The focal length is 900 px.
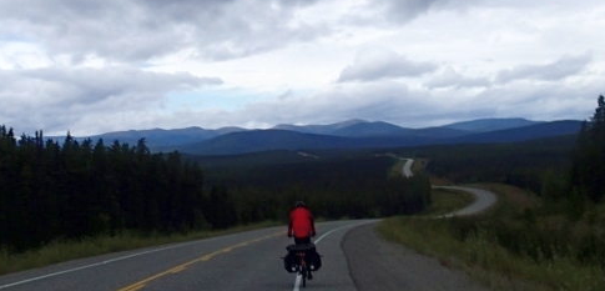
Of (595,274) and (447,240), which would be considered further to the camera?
(447,240)

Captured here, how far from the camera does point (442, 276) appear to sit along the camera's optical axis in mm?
20917

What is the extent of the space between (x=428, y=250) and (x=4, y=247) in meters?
16.2

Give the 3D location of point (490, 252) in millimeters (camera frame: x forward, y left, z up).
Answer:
(27025, -5554, -3167)

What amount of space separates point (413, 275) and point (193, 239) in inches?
1170

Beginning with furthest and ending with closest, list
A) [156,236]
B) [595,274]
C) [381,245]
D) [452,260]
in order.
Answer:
[156,236]
[381,245]
[452,260]
[595,274]

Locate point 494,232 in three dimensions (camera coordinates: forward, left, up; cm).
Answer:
(3929, -824, -375)

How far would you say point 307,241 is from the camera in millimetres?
18993

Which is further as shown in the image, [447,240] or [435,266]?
[447,240]

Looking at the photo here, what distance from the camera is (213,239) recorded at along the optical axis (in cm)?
4698

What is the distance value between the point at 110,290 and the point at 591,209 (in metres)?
35.2

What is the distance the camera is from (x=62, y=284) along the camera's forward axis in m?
19.5

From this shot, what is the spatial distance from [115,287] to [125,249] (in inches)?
755

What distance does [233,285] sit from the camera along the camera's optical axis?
18.8m

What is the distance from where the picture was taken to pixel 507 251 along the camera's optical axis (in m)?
30.2

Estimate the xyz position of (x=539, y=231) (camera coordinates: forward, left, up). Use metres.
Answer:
(34.62, -8.94, -3.25)

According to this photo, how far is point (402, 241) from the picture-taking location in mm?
36342

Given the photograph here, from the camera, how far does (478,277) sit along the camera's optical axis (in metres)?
20.2

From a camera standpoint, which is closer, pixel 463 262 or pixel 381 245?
pixel 463 262

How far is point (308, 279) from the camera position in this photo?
63.2ft

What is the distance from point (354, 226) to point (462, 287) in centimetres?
4367

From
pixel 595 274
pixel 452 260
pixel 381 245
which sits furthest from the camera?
pixel 381 245

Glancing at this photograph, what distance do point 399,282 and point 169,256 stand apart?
11949 millimetres
